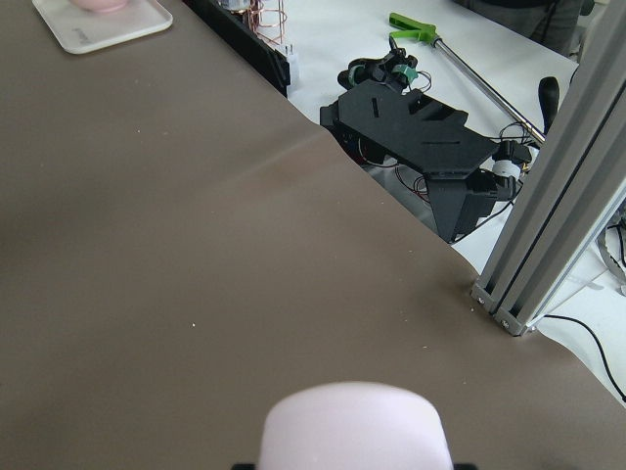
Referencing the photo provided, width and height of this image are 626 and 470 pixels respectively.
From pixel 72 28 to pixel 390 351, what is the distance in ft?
2.956

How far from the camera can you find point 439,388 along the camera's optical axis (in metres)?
0.431

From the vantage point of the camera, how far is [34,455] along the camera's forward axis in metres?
0.396

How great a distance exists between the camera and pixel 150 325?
47.9 centimetres

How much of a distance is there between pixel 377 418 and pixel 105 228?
1.726ft

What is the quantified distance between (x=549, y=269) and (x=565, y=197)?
0.073m

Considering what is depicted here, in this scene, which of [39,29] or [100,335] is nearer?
[100,335]

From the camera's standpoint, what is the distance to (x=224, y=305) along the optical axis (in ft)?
1.620

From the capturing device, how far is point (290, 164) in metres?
0.642

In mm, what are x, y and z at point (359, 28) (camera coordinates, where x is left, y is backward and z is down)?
(-112, -1122, -508)

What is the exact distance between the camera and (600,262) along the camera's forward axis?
0.652 m

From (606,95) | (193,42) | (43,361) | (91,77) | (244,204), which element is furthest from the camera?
(193,42)

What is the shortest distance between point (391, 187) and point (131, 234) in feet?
1.364

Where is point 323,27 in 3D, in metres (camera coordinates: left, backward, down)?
(-0.022, -1.124, -0.511)

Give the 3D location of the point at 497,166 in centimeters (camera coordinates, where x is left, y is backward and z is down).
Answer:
(-27.0, -66.8, -9.8)

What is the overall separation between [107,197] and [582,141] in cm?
54.7

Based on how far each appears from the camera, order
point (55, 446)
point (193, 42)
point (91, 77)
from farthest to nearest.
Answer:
point (193, 42) > point (91, 77) > point (55, 446)

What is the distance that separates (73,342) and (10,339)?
6.8 centimetres

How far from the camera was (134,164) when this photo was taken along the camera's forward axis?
25.40 inches

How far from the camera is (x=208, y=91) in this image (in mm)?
766

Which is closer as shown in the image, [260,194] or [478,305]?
[478,305]

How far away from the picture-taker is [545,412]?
415mm

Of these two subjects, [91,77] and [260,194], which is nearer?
[260,194]
